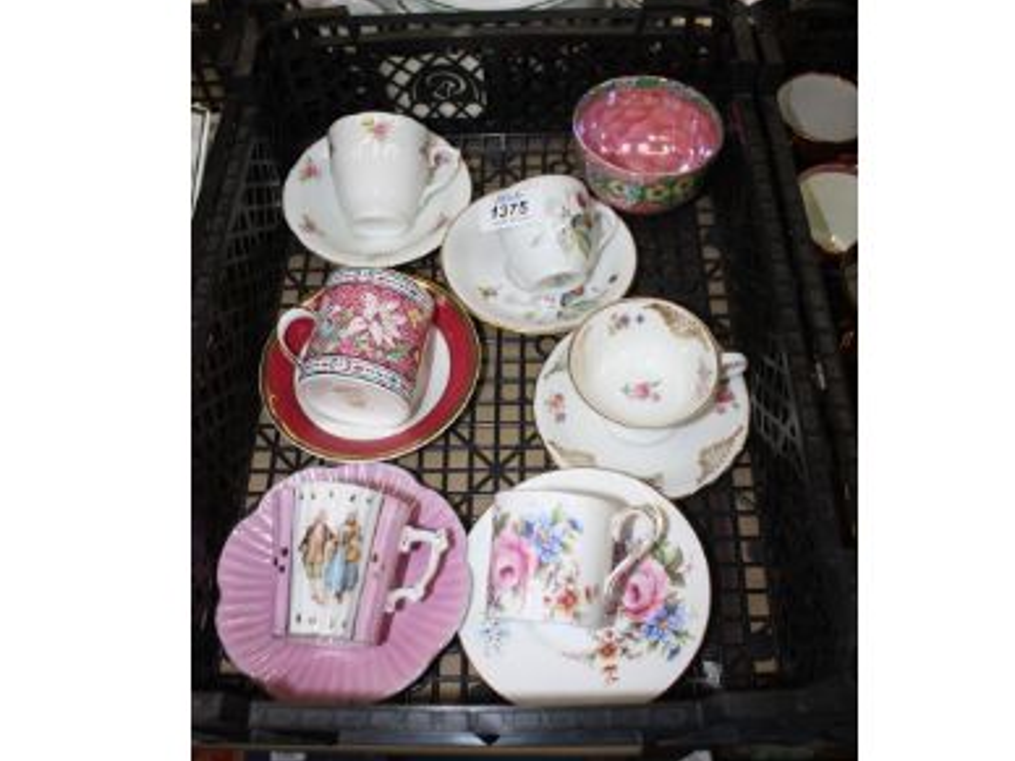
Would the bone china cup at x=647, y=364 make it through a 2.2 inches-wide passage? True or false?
false
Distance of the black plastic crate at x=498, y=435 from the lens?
Depth: 29.1 inches.
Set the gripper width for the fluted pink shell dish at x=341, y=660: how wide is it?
Probably around 5.6 inches.
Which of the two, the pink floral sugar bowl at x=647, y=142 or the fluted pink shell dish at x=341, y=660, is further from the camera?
The pink floral sugar bowl is deeper.
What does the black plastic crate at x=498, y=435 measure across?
Maybe 16.4 inches.
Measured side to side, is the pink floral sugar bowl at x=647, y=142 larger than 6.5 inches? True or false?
false
